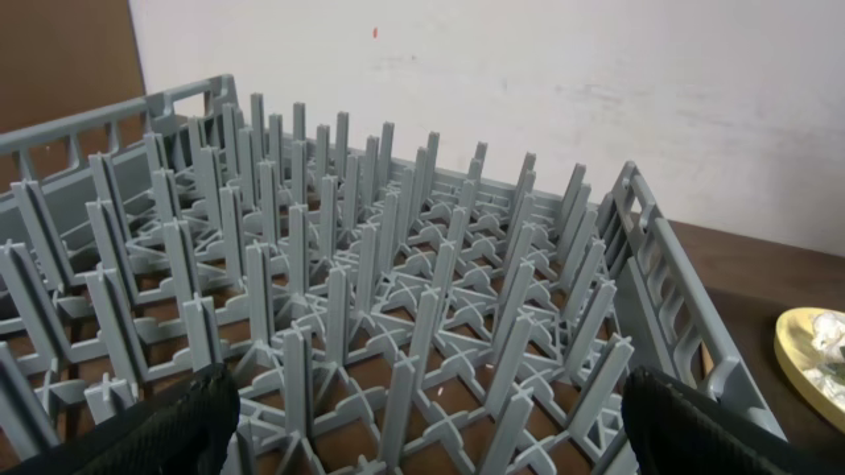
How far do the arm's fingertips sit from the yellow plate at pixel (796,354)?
41.6 centimeters

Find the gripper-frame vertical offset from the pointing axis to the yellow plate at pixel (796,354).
down by 17.4 centimeters

